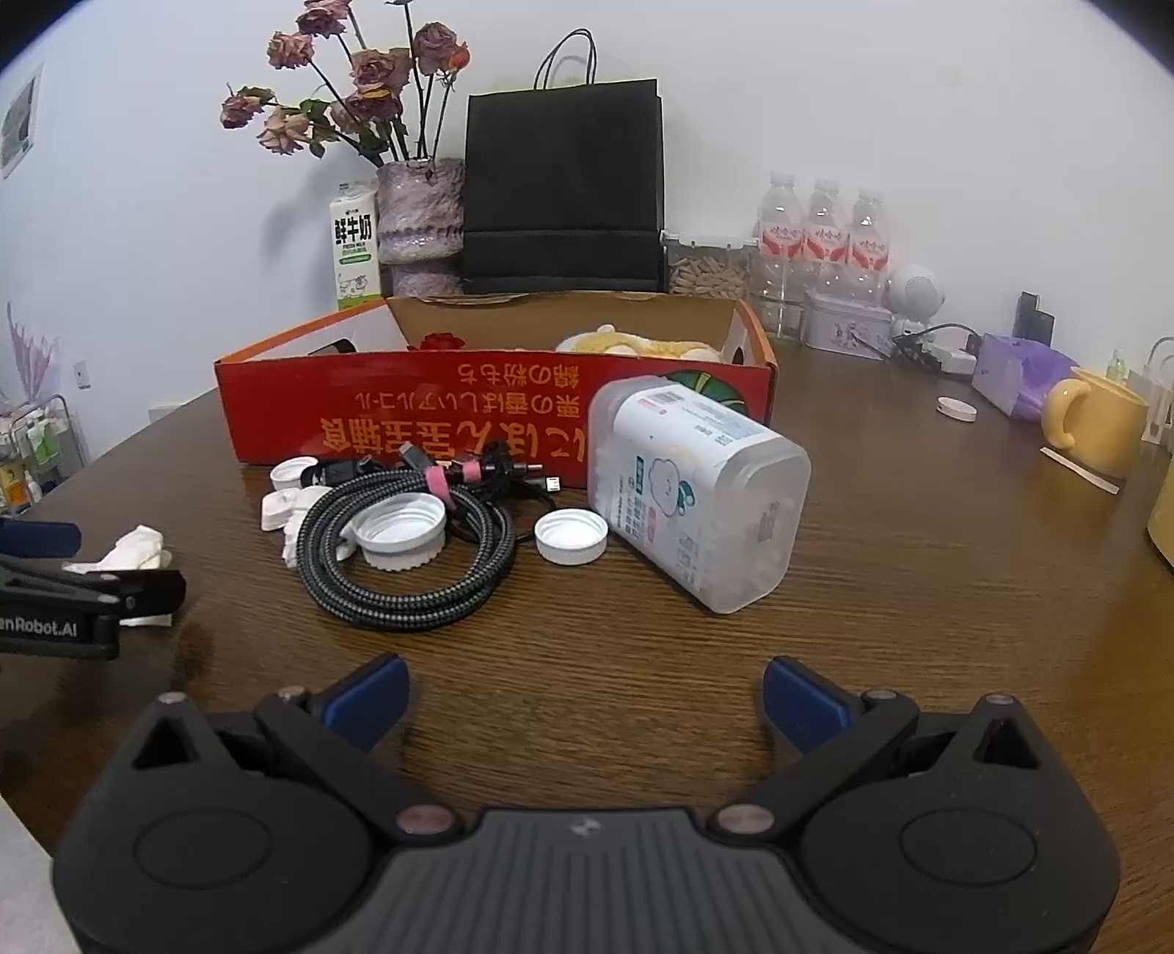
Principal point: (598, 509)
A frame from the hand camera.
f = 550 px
(1) Express the location of the translucent plastic bottle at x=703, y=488 relative to the camera as a 3D vector in centimetres, with the axes being x forward, y left, z up.
Solution: (17.5, -3.7, 1.3)
